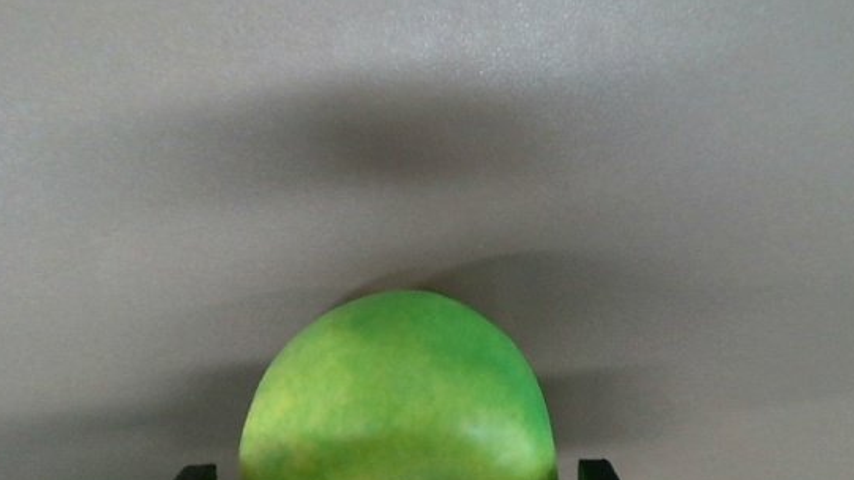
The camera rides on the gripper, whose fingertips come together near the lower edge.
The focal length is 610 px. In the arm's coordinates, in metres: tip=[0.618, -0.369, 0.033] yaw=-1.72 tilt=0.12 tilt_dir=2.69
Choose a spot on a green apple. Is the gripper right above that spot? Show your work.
Green apple: pixel (398, 468)
Where the gripper would land: (399, 472)
Offset right in the picture ≈ 0.003 m
Offset up in the picture ≈ 0.022 m
Picture right, in the arm's axes = (cos(yaw), sin(yaw)) = (cos(-1.72), sin(-1.72)) = (-0.149, -0.989)
Picture up, in the arm's axes = (-sin(yaw), cos(yaw)) = (0.989, -0.149)
Move = offset right × picture right + offset up × picture up = 0.003 × (-0.149, -0.989) + 0.022 × (0.989, -0.149) = (0.021, -0.006) m
Goal = tip + move = (0.618, -0.369) + (0.021, -0.006) = (0.639, -0.375) m
Distance to move = √(0.021² + (-0.006)²) = 0.022 m
Lined up (within 0.02 m)? 0.022 ≥ 0.02, so no
